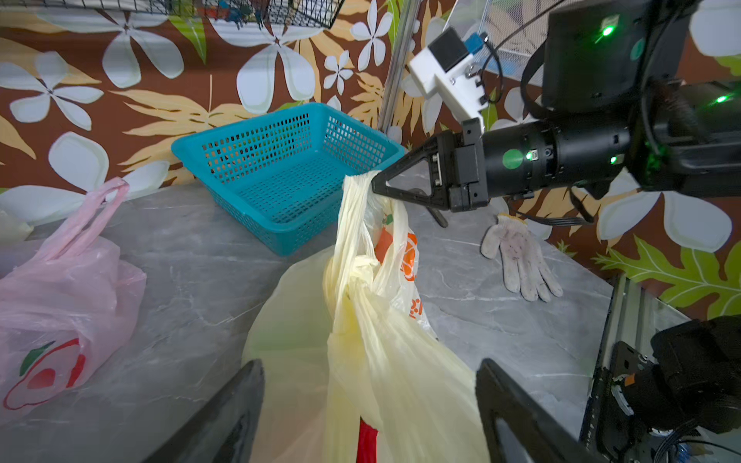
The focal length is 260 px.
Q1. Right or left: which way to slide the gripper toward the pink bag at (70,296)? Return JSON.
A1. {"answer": "left"}

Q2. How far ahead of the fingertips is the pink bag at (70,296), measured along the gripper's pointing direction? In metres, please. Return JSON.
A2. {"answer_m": 0.127}

